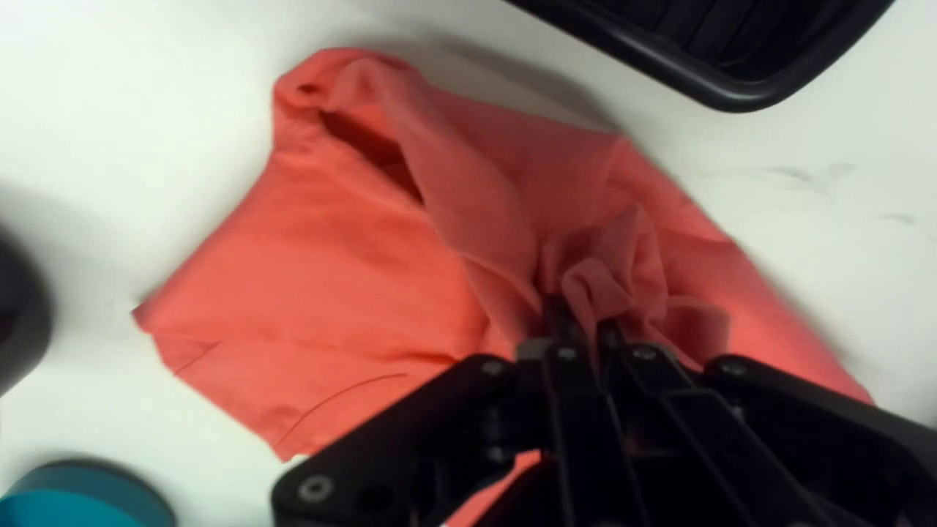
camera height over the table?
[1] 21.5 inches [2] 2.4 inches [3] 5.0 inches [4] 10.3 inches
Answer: [4]
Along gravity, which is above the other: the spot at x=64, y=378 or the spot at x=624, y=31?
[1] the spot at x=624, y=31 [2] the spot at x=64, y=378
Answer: [1]
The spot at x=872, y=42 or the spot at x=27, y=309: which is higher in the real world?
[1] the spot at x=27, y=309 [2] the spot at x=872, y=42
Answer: [1]
